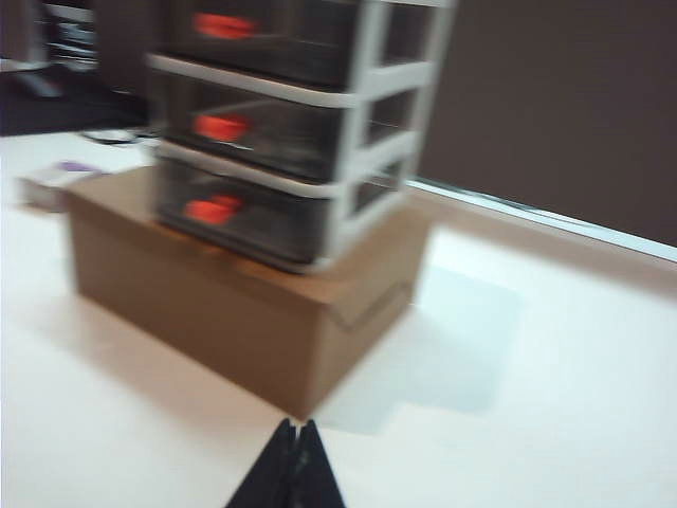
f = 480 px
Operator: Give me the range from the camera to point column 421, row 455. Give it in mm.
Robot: 295 mm
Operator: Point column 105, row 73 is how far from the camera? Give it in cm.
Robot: 94.8 cm
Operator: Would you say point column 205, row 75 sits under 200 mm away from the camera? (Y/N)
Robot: N
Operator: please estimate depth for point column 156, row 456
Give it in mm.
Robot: 272 mm
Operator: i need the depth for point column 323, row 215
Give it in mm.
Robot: 278 mm
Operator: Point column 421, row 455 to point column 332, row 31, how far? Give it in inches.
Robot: 9.6 in
